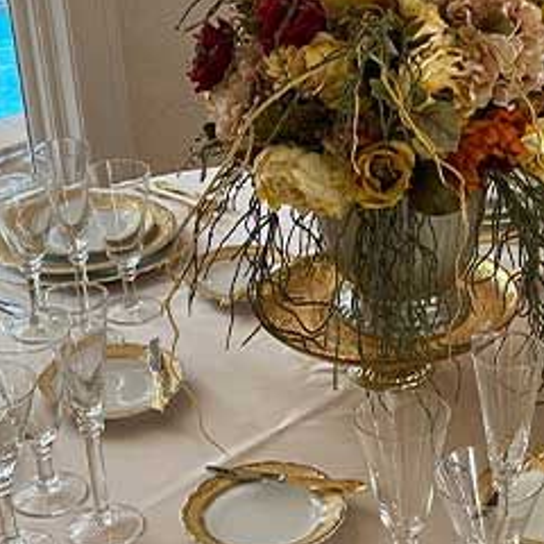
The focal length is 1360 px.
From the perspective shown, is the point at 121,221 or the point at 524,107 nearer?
the point at 524,107

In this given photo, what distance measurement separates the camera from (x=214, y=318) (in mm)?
1670

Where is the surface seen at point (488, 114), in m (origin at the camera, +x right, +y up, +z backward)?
(0.20, 0.14, -1.24)

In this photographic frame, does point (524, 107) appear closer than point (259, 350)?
Yes

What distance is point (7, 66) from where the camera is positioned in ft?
9.70

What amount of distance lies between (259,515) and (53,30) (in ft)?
6.00

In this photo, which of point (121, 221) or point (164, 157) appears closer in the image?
point (121, 221)

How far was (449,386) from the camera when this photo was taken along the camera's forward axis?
1.45m

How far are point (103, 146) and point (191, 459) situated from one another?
67.9 inches

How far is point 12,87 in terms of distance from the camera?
117 inches

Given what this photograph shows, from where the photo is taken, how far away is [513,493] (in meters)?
1.04

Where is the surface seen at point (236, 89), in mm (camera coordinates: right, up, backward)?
(-32, 171, -1297)

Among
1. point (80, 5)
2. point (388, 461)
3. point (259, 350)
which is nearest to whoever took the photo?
point (388, 461)

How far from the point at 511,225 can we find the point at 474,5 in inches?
9.4

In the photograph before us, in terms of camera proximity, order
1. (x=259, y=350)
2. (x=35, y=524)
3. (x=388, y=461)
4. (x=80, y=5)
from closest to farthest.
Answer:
(x=388, y=461)
(x=35, y=524)
(x=259, y=350)
(x=80, y=5)

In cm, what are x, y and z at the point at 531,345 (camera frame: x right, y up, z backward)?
(22, -6, -113)

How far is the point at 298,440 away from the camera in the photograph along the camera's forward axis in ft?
4.64

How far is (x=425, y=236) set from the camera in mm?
1316

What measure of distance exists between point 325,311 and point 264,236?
1.12 feet

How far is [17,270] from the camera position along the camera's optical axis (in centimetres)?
177

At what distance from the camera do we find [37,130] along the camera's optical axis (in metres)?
2.99

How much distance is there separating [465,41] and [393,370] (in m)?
0.34
